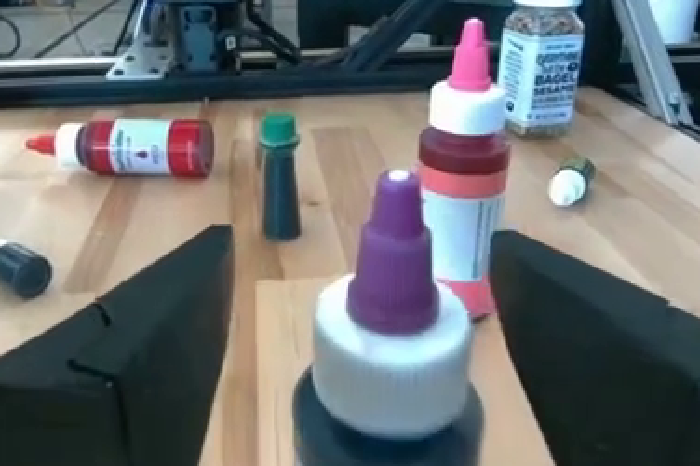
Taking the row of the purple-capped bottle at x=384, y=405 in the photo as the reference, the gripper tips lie above it.
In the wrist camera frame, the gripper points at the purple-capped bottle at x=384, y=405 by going down.
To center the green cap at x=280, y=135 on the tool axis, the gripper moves 0.025 m left and 0.039 m down.
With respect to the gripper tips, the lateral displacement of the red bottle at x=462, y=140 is 0.045 m right.
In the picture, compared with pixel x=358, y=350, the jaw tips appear higher.
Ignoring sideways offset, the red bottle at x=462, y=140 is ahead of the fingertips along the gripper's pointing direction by 0.111 m.
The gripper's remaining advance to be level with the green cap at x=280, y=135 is 0.180 m.
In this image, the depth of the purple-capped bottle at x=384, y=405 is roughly 0.093 m.
